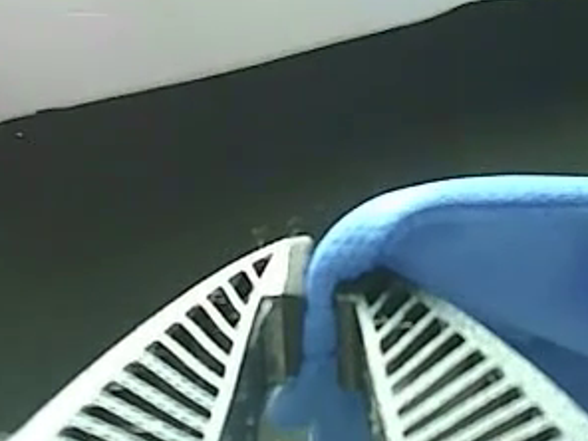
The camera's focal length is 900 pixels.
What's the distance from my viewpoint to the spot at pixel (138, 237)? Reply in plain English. Seen from the camera, the spot at pixel (138, 237) lies at a depth of 60.1 centimeters.
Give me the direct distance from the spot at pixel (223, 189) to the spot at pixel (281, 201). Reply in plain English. The spot at pixel (281, 201) lies at a distance from the spot at pixel (223, 189) of about 4.6 centimeters.
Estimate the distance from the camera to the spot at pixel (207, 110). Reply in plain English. The spot at pixel (207, 110) lies at roughly 64.9 centimeters from the camera.
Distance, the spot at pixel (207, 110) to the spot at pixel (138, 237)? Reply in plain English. As the crow flies, the spot at pixel (207, 110) to the spot at pixel (138, 237) is 10.8 centimeters.
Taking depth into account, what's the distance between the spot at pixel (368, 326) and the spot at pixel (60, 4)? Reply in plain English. distance from the spot at pixel (368, 326) to the spot at pixel (60, 4) is roughly 54.8 centimeters
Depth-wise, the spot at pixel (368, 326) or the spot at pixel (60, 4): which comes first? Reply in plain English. Comparing how far the spot at pixel (368, 326) and the spot at pixel (60, 4) are from the camera, the nearer is the spot at pixel (368, 326).
